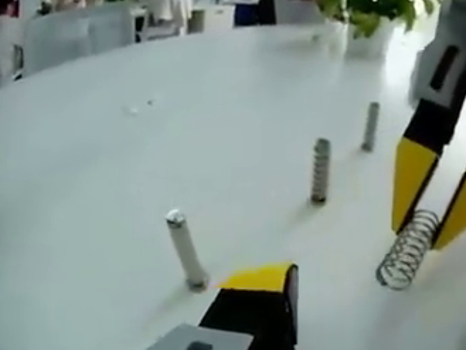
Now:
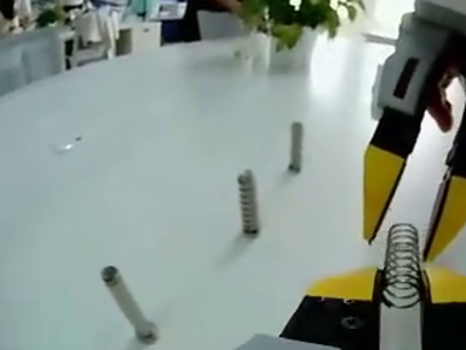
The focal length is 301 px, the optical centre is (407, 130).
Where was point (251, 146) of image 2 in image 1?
[325, 123]
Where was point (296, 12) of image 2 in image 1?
[374, 2]
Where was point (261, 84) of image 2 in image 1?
[337, 68]
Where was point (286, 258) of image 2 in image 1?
[350, 227]
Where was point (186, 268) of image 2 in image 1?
[249, 226]
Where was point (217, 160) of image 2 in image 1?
[291, 133]
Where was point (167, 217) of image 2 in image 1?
[236, 178]
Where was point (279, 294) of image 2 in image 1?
[339, 259]
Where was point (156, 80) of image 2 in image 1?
[231, 56]
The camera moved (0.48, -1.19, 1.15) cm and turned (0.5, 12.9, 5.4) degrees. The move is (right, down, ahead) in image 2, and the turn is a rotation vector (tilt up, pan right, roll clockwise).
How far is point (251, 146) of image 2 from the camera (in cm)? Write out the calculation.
In image 1: (325, 123)
Lens distortion: too large to triangulate
Depth by eye: about 35.2 cm
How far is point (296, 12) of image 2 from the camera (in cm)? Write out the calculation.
In image 1: (374, 2)
Lens distortion: too large to triangulate
Depth by eye: about 74.9 cm
